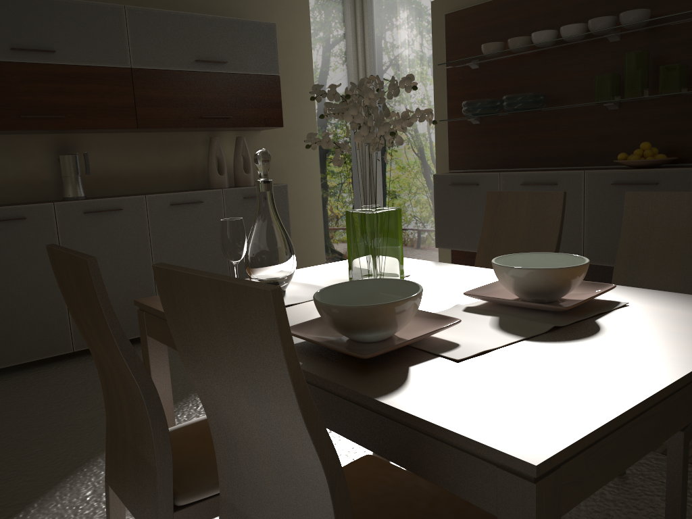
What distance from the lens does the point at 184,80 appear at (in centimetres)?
417

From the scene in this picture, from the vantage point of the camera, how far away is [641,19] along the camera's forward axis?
11.1 ft

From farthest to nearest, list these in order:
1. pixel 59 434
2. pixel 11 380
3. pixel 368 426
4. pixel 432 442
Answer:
pixel 11 380 → pixel 59 434 → pixel 368 426 → pixel 432 442

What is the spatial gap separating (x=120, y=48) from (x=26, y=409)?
2.29m

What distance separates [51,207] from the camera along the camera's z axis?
3715 millimetres

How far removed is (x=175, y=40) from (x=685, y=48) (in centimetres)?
319

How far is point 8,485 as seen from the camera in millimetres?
2331

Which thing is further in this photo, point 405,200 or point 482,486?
point 405,200

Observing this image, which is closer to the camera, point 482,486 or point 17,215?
point 482,486

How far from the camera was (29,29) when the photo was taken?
11.7 ft

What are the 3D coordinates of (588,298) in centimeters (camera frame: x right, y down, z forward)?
(56, 9, 139)

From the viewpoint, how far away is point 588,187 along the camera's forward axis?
359 centimetres

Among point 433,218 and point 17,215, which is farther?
point 433,218

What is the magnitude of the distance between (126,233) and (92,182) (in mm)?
497

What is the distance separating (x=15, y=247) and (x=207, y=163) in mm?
1478

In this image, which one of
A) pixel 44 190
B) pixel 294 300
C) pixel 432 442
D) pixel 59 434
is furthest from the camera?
pixel 44 190

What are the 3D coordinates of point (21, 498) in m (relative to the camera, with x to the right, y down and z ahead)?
(-1.21, 0.89, 2.23)

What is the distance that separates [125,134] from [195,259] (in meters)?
1.02

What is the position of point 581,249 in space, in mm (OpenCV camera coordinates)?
(1449, -60, 3686)

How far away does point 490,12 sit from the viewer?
4346 millimetres

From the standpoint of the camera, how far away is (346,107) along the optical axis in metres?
1.52

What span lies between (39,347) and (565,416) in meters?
3.66

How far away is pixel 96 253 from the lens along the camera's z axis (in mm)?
3908
